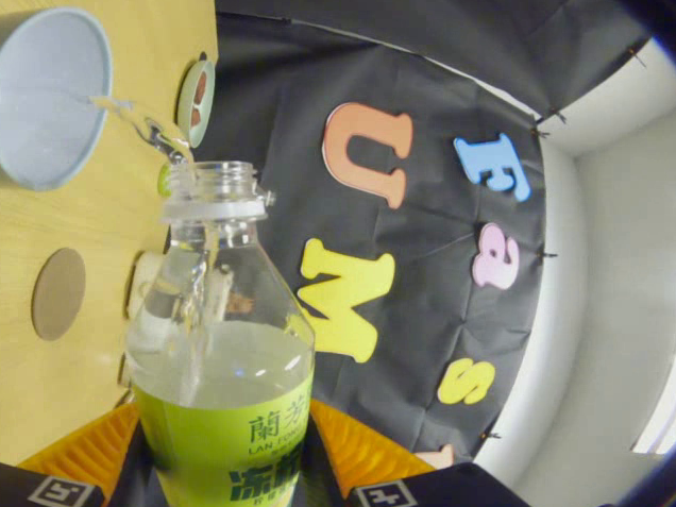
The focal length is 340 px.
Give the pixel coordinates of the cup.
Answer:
(10,103)

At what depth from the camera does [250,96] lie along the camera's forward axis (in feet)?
2.724

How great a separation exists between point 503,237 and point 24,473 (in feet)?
4.314

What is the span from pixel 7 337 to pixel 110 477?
25.2 centimetres

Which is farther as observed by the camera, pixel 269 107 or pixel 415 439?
pixel 415 439

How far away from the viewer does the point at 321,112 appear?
903mm

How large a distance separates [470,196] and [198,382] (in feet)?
3.819

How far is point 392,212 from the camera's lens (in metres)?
1.005

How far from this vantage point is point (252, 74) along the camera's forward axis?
2.736ft

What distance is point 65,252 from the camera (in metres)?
0.285

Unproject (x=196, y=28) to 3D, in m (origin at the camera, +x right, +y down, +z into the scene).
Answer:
(-0.269, -0.615, 0.580)

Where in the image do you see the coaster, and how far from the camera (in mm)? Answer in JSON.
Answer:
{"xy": [57, 293], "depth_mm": 275}

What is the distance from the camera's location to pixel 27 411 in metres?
0.201

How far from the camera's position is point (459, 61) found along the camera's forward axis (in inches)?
38.63

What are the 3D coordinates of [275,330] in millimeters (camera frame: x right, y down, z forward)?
(-18, 27, 101)

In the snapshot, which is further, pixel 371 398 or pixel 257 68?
pixel 371 398

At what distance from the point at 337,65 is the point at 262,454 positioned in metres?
1.090

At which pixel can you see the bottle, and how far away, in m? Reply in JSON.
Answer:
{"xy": [223, 385], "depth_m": 0.087}

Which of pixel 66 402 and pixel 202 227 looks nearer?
pixel 202 227

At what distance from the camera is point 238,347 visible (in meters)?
0.093
